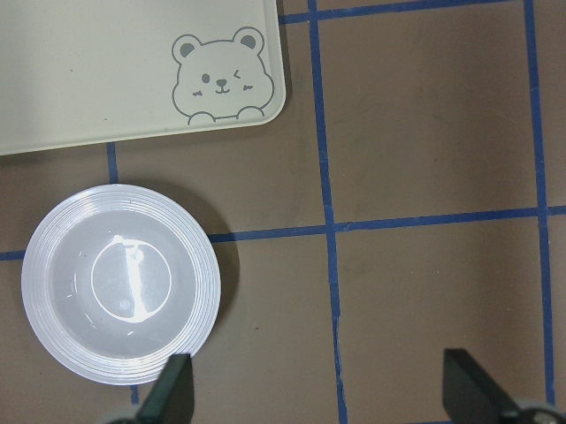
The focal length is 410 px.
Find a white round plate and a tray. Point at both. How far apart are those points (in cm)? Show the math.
White round plate: pixel (120, 276), depth ≈ 48.3 cm
Tray: pixel (95, 71), depth ≈ 47.2 cm
Gap across the image ≈ 23.9 cm
Depth gap = 48.3 - 47.2 = 1.1 cm
Straight-line distance = √(gap across the image² + depth gap²) = √(23.9² + 1.1²) = 23.9 cm
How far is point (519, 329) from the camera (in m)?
0.47
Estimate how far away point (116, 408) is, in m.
0.50
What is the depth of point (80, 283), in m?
0.48
